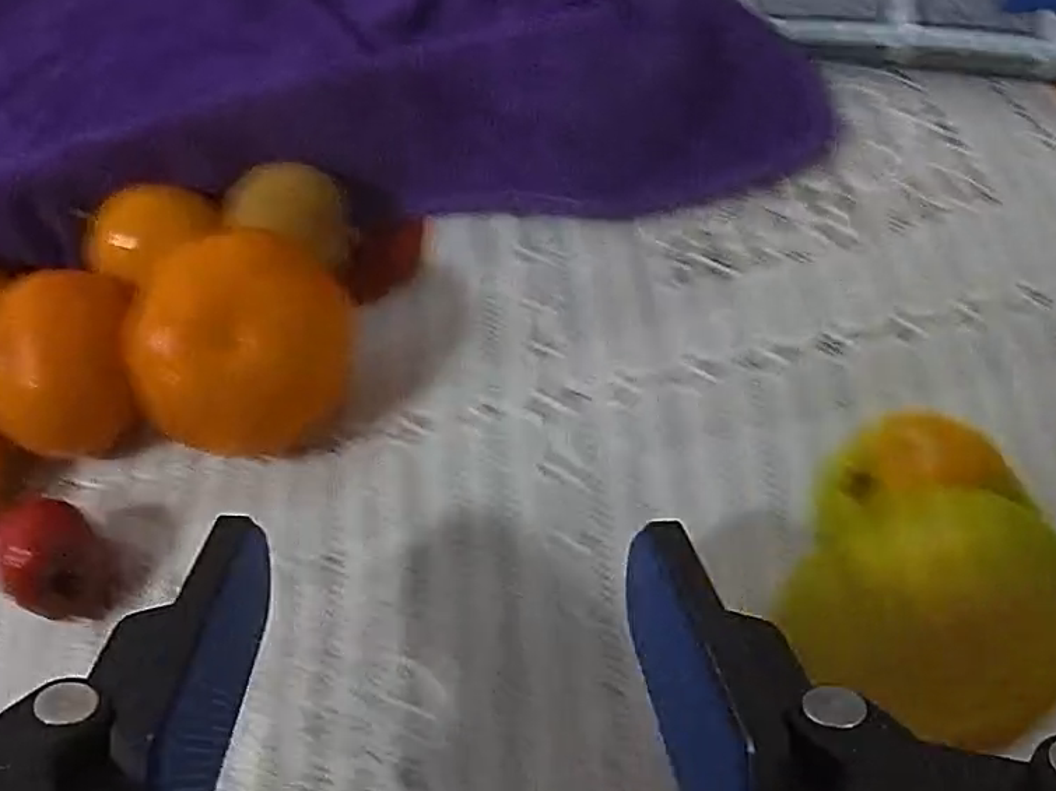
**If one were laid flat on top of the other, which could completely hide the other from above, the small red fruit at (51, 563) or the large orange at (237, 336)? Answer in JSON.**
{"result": "the large orange"}

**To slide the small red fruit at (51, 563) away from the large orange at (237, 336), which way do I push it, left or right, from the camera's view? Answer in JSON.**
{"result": "left"}

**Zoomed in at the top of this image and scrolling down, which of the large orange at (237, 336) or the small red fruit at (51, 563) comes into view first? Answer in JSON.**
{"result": "the large orange"}

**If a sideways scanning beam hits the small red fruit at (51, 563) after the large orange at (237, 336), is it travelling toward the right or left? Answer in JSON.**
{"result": "left"}

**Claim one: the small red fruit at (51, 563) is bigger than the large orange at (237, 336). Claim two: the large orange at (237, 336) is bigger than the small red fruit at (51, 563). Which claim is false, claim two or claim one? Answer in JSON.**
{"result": "claim one"}

